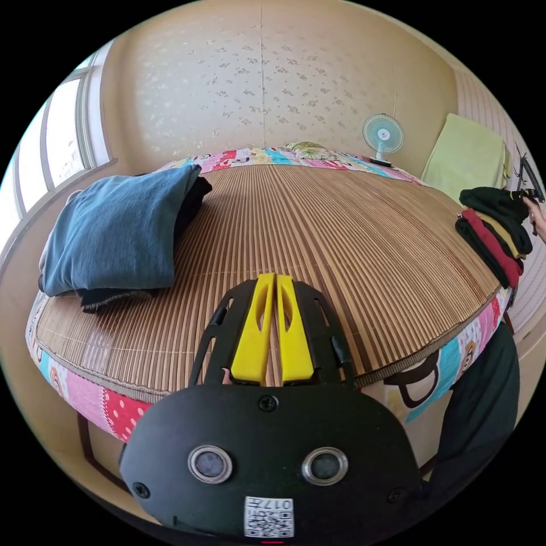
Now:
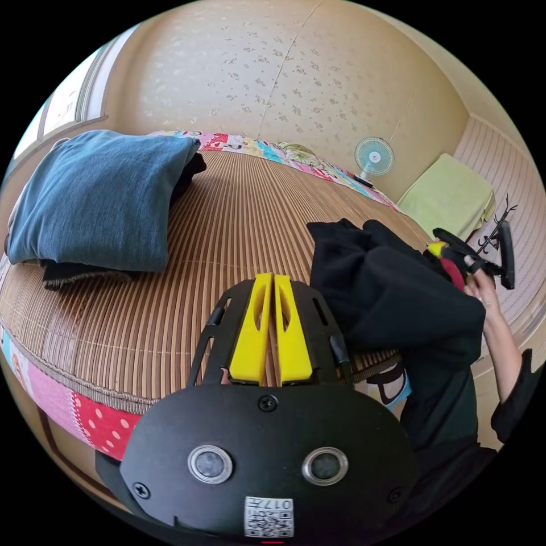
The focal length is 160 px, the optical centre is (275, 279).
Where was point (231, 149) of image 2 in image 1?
[239, 163]
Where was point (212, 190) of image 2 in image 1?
[220, 206]
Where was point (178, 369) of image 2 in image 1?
[184, 366]
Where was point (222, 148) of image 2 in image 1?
[231, 165]
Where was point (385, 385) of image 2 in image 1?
[409, 386]
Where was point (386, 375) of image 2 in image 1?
[410, 373]
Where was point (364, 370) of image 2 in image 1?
[380, 369]
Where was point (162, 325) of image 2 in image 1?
[175, 330]
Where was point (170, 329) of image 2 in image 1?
[180, 333]
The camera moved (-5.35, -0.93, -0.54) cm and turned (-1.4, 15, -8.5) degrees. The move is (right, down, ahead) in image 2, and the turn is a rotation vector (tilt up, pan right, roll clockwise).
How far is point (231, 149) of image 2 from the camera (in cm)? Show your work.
In image 1: (239, 163)
Lens distortion: too large to triangulate
Estimated depth ≈ 71.3 cm
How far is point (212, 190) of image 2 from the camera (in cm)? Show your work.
In image 1: (220, 206)
Lens distortion: too large to triangulate
Estimated depth ≈ 33.1 cm
